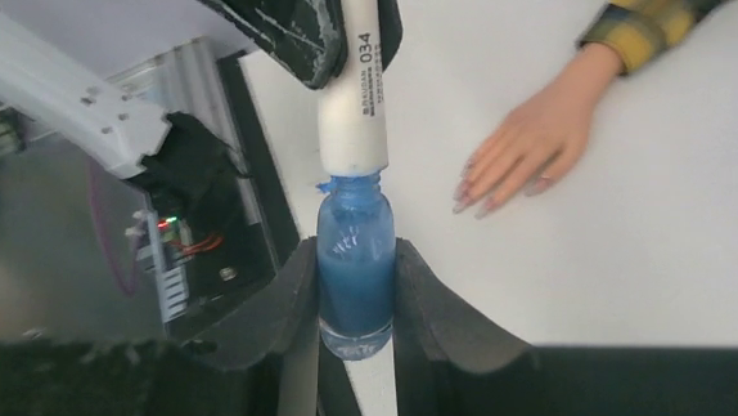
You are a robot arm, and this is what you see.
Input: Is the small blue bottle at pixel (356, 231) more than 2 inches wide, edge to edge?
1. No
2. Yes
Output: 1
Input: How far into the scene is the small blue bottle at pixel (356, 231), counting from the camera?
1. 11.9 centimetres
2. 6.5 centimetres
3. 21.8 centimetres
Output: 1
